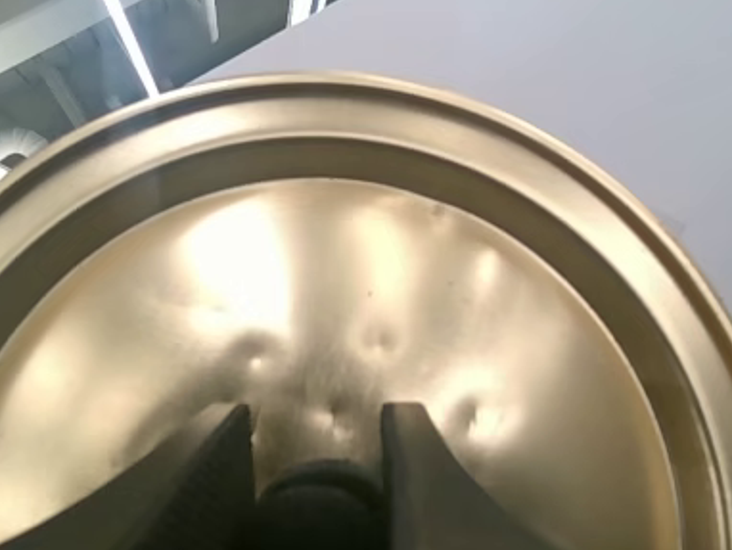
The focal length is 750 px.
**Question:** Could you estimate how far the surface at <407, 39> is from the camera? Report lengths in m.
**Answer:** Approximately 0.227 m.

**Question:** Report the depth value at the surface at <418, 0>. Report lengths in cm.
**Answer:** About 22.9 cm.

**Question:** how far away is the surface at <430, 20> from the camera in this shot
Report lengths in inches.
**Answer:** Roughly 9.0 in from the viewpoint.

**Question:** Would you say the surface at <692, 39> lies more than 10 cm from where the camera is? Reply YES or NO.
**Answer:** YES

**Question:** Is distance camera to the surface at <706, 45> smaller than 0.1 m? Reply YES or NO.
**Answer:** NO

